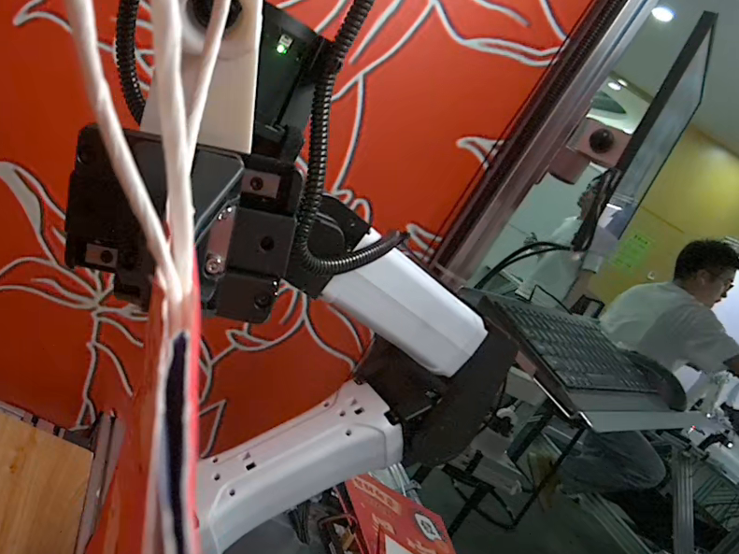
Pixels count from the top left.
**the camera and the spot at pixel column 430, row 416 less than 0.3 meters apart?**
No.

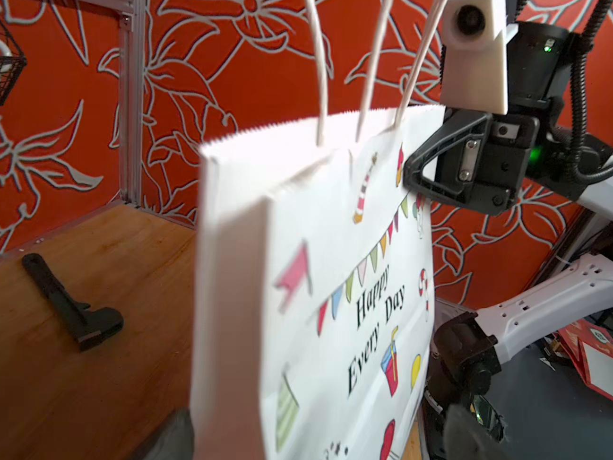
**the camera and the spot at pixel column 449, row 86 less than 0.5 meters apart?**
Yes.

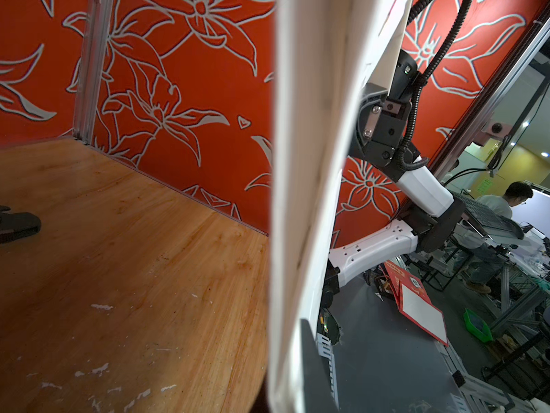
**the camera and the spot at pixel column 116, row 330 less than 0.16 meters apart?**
No.

